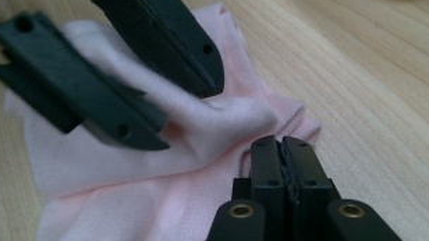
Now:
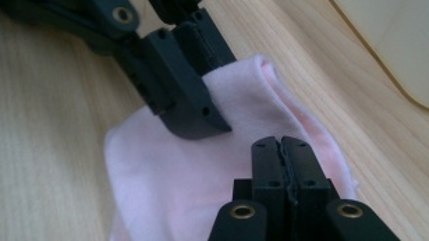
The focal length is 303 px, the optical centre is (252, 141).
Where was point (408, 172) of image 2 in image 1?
[371, 63]
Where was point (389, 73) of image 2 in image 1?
out of view
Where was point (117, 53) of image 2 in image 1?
moved
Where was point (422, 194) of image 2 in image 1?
[388, 82]
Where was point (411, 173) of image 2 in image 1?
[374, 63]
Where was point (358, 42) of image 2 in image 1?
out of view
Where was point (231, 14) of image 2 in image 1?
out of view
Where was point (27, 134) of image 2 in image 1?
out of view
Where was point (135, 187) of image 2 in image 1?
hidden
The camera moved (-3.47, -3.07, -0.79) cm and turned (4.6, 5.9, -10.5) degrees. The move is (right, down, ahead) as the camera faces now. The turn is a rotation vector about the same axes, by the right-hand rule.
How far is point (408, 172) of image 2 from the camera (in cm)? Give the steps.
In image 1: (371, 63)
Lens distortion: small
With the camera's turn undone = (371, 63) rotated by (-4.6, -5.9, 10.5) degrees = (344, 110)
Shift in x = 344 - 408 = -64 px
Pixels from centre = 344 - 252 = 92 px
Depth = (focal length * move right - pixels from centre * move ahead) / shift = (303 * (-3.47) - 92 * (-0.79)) / (-64) = (-1051.41 - (-72.68)) / (-64) = -978.73 / (-64) = 15.3 cm
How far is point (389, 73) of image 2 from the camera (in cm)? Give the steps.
In image 1: out of view, so can't triangulate
Depth ≈ 18.8 cm
